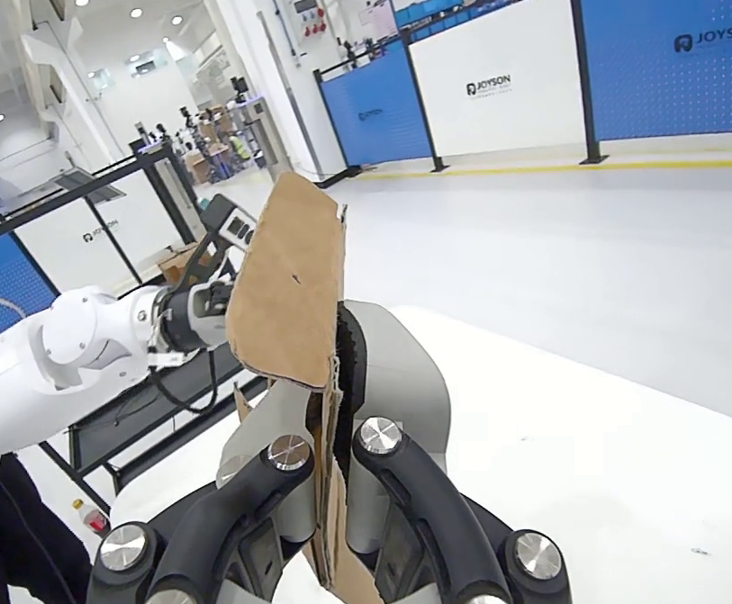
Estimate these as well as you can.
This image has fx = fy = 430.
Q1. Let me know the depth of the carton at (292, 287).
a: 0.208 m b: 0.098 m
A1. b: 0.098 m

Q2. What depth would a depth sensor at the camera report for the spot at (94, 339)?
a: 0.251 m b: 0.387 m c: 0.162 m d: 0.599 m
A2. b: 0.387 m

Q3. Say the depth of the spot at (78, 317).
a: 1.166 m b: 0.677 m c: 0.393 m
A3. c: 0.393 m

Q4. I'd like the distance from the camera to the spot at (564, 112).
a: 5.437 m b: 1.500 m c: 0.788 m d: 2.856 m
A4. d: 2.856 m

